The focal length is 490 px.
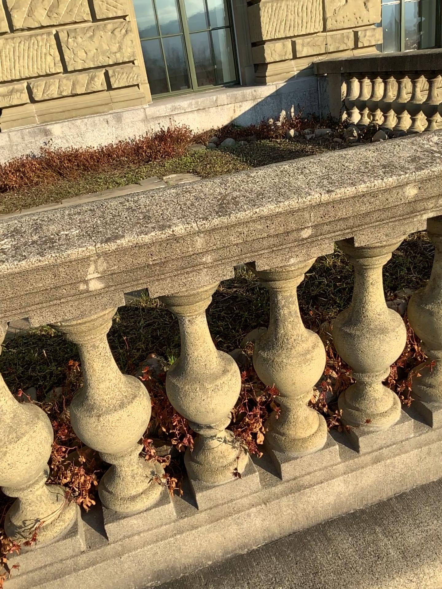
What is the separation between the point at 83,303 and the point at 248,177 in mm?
468

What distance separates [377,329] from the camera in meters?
1.37

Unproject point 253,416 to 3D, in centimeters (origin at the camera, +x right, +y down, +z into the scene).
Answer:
(10, 38, 145)

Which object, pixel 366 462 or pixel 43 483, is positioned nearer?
pixel 43 483

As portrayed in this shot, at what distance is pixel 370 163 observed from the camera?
3.68 feet

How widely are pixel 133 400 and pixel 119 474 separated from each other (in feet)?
0.79

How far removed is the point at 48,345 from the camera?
7.18 ft

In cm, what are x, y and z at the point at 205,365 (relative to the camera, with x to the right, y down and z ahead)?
(-4, 20, 126)

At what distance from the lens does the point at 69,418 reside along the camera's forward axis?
1285 millimetres

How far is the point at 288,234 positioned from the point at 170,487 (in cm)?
80

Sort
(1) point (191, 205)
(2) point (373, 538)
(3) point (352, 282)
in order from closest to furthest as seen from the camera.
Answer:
(1) point (191, 205)
(3) point (352, 282)
(2) point (373, 538)

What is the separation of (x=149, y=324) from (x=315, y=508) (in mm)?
1009

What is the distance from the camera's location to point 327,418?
5.19 ft

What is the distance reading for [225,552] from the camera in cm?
144

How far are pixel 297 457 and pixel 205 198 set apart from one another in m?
0.83

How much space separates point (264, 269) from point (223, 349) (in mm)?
879

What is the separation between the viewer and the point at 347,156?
1.18 m

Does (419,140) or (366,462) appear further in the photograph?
(366,462)

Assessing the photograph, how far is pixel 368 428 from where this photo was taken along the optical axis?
148 centimetres

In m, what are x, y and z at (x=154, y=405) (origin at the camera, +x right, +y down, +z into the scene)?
(-0.21, 0.37, 1.57)

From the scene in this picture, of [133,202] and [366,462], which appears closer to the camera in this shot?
[133,202]

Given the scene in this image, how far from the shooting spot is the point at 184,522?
1.37 meters

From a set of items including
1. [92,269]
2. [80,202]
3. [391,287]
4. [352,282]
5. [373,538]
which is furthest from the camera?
[391,287]
